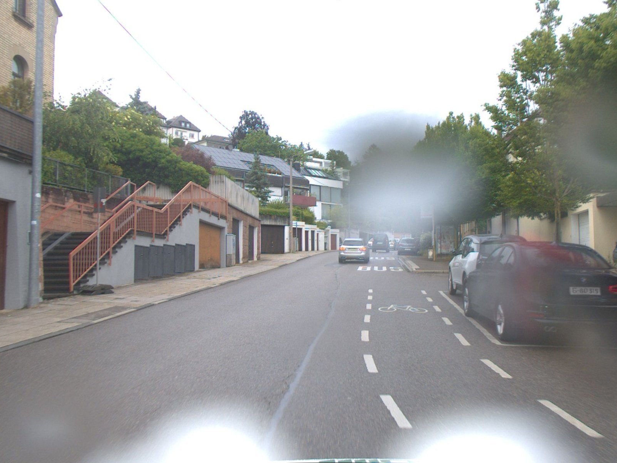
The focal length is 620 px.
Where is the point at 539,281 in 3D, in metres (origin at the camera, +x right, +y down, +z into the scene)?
(3.21, 0.66, 8.53)

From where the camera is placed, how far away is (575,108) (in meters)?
10.9

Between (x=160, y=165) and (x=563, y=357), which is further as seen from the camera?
(x=160, y=165)

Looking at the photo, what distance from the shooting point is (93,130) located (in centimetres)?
2328

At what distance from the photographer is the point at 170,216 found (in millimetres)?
23009

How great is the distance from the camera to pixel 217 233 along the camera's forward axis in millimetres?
30619

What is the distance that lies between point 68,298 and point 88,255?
1.69 m

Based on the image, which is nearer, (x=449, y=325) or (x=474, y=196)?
(x=449, y=325)

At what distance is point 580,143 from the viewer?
35.0ft

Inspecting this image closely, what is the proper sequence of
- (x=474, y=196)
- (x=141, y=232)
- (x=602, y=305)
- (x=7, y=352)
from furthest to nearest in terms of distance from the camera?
(x=474, y=196) > (x=141, y=232) > (x=7, y=352) > (x=602, y=305)

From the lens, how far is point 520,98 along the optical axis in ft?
59.7

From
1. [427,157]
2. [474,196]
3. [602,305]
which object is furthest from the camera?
[427,157]

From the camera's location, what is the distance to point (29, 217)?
1426cm

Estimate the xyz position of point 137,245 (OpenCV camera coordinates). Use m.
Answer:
(-5.39, 0.41, 19.96)

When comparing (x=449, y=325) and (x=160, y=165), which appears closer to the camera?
(x=449, y=325)

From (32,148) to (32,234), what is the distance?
1.88 metres

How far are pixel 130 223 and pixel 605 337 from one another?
49.0ft

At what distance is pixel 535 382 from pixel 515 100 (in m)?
13.6

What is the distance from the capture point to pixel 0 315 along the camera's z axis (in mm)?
12368

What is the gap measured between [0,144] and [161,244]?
958 centimetres

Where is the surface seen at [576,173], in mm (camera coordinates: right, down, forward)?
(5011, -1044, 11451)

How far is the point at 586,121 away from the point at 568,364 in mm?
4852

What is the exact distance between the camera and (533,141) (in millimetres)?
17158
